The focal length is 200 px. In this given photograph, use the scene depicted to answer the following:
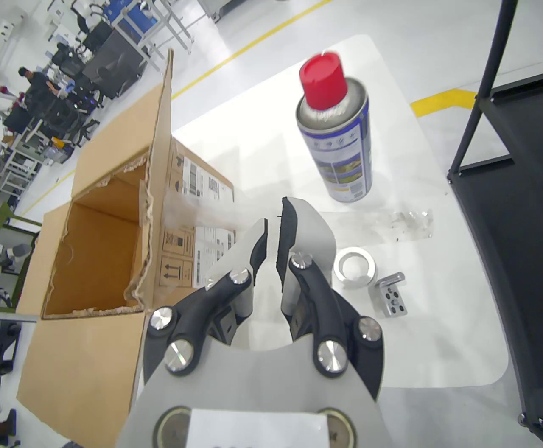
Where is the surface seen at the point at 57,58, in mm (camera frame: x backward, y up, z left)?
(-3117, 2746, 3576)

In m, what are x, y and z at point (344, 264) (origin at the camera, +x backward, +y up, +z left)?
(-0.274, -0.066, -0.110)

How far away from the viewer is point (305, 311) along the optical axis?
0.076 metres

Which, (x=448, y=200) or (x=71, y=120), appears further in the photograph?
(x=71, y=120)

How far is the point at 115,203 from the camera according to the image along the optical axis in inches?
16.97

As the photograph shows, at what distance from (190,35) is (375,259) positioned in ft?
11.851

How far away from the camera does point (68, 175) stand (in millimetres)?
3280

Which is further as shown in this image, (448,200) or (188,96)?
(188,96)

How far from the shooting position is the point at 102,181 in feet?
1.189

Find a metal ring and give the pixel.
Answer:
(356, 267)

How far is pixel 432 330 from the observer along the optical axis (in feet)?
0.681

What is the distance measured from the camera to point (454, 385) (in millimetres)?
182

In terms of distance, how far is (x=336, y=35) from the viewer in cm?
130.3

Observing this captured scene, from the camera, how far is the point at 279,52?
1.559 meters

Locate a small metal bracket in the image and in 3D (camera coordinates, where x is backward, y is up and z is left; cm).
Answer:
[391, 293], at (-22.6, -9.0, -14.7)

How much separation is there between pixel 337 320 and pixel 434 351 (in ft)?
0.783

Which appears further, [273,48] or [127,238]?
[273,48]

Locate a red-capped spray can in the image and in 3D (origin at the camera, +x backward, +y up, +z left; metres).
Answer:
[337,132], at (-0.166, 0.070, -0.061)

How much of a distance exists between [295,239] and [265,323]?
9.94 inches

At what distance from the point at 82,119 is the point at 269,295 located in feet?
16.910

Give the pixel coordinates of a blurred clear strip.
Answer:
(199, 214)
